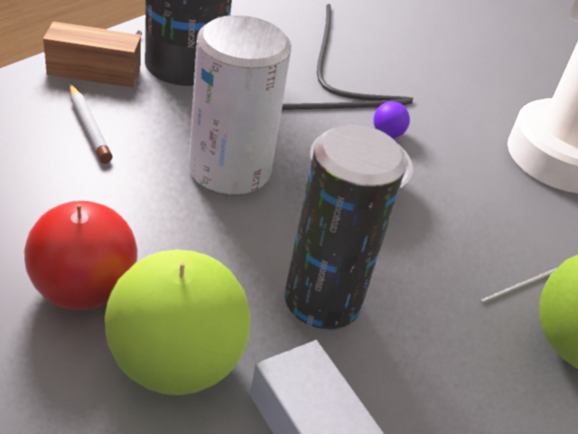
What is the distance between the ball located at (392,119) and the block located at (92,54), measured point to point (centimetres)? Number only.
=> 26.4
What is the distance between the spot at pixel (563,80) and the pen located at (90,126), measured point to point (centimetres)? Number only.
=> 38.8
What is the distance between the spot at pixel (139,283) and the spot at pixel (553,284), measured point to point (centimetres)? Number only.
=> 26.4
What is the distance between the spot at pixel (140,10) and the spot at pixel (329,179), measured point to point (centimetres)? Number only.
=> 204.2
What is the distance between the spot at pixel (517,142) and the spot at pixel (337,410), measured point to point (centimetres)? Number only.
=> 34.0
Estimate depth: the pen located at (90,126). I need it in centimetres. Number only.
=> 61.3
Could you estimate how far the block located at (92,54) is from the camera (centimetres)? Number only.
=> 65.8
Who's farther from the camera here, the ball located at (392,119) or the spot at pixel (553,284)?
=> ball located at (392,119)
